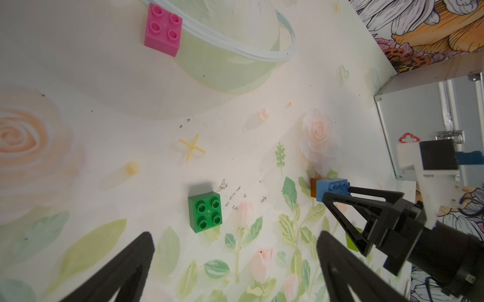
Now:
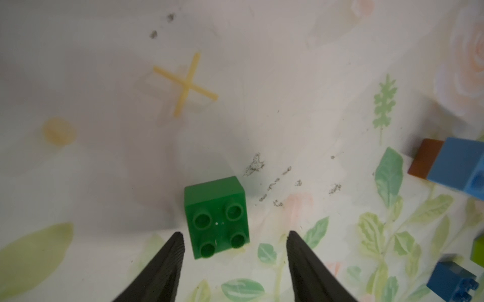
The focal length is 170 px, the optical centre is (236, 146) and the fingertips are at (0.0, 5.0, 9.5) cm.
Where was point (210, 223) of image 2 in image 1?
[205, 209]
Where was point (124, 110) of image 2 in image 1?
[164, 157]
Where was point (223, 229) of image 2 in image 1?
[210, 215]
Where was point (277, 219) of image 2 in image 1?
[235, 217]
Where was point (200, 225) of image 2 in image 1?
[201, 210]
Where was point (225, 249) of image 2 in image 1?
[211, 226]
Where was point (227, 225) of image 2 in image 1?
[212, 213]
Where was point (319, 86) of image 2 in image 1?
[249, 147]
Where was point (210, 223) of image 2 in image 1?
[205, 210]
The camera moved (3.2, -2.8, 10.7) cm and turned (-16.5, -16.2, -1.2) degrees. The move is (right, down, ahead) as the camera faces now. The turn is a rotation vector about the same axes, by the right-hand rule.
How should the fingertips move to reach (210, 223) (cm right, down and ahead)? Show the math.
Same point in image 1: (205, 209)
Lens distortion: small
Without the rotation = (205, 209) rotated by (16.5, 16.2, 1.2) degrees = (253, 157)
Shift in y = 157 − 223 = -66 px
Pixels from centre = 157 − 146 = 11 px
Depth = (focal length × move down − pixels from centre × move ahead) ÷ shift = (170 × (-2.8) − 11 × 10.7) ÷ (-66) = (-476 − 117.7) ÷ (-66) = -593.7 ÷ (-66) = 9.0 cm
Right of the camera ≈ -1.4 cm
Down from the camera ≈ 3.8 cm
Offset = (right, down, depth) − fingertips = (-1.4, 3.8, 9.0) − (0.0, 5.0, 9.5) = (-1.4, -1.2, -0.5) cm
Would closing now pinch that exact spot? maybe
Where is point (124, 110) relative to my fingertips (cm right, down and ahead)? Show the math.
Same point in image 1: (164, 157)
Lens distortion: small
Without the rotation = (164, 157) rotated by (16.5, 16.2, 1.2) degrees = (215, 107)
Shift in x = 215 − 124 = 91 px
Pixels from centre = 215 − 236 = -21 px
Depth = (focal length × move right − pixels from centre × move ahead) ÷ shift = (170 × 3.2 − (-21) × 10.7) ÷ 91 = (544 − (-224.7)) ÷ 91 = 768.7 ÷ 91 = 8.4 cm
Right of the camera = (x − centre x) × depth ÷ focal length = (124 − 236) × 8.4 ÷ 170 = -5.5 cm
Down from the camera = (y − centre y) × depth ÷ focal length = (110 − 146) × 8.4 ÷ 170 = -1.8 cm
Offset = (right, down, depth) − fingertips = (-5.5, -1.8, 8.4) − (0.0, 5.0, 9.5) = (-5.5, -6.8, -1.1) cm
Would closing now pinch that exact spot? no
